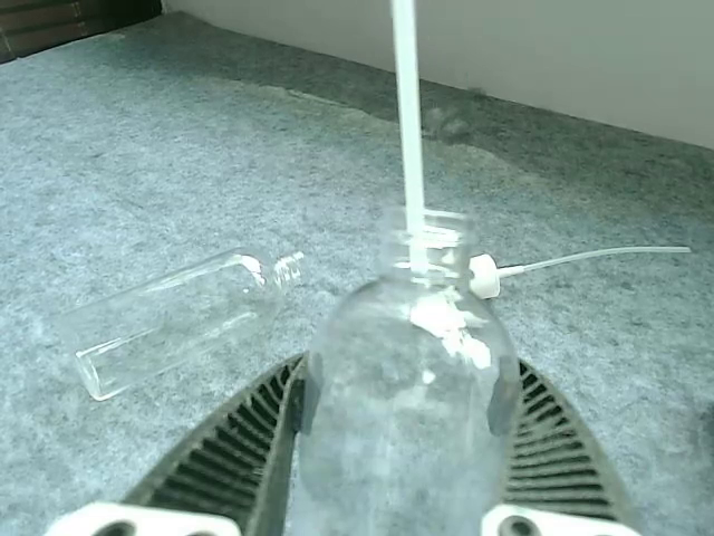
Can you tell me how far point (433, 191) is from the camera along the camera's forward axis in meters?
0.348

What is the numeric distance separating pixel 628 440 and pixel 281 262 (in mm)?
194

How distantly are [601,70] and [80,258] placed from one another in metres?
0.397

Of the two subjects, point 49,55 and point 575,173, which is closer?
point 575,173

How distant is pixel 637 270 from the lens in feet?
0.935

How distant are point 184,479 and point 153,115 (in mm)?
428

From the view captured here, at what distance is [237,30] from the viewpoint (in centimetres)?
61.3

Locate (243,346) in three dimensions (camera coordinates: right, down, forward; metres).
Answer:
(-0.063, 0.039, 0.249)

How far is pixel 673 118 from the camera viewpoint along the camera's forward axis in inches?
15.23

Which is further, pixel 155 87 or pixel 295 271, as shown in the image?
pixel 155 87

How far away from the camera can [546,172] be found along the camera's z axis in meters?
0.363

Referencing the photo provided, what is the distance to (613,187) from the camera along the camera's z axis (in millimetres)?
347

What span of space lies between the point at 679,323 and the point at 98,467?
0.276 metres

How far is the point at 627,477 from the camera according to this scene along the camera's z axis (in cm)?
19.7

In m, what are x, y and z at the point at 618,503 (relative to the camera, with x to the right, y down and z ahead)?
(0.040, 0.038, 0.082)

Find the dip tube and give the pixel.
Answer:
(406, 124)

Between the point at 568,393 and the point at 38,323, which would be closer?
the point at 568,393

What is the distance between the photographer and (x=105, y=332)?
25.7 cm
